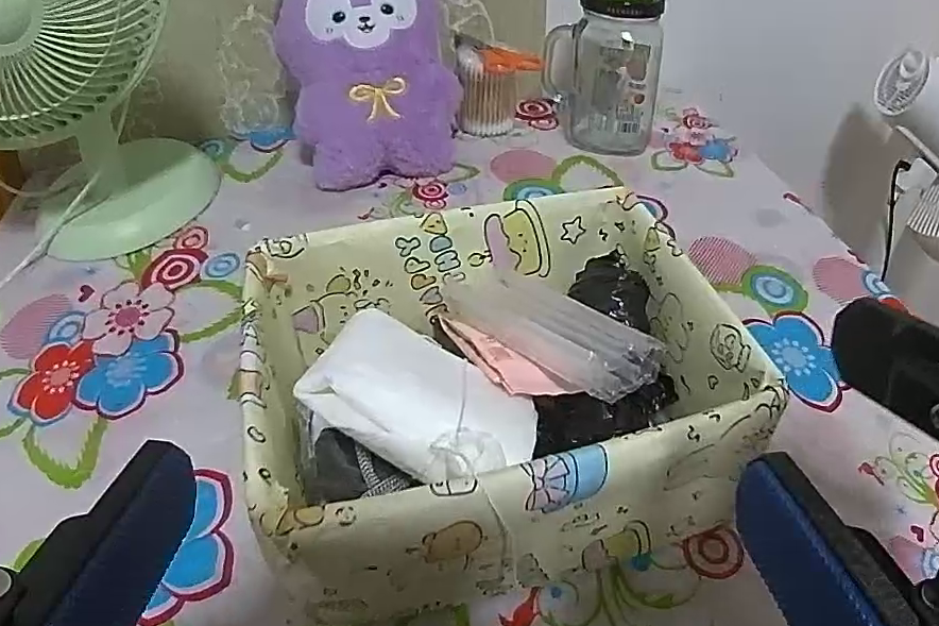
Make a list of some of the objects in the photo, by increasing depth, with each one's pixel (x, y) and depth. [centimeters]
- white folded cloth: [424, 408]; 22.7 cm
- clear plastic bag: [590, 352]; 25.4 cm
- black plastic bag: [605, 285]; 29.5 cm
- cotton swab container: [491, 77]; 55.6 cm

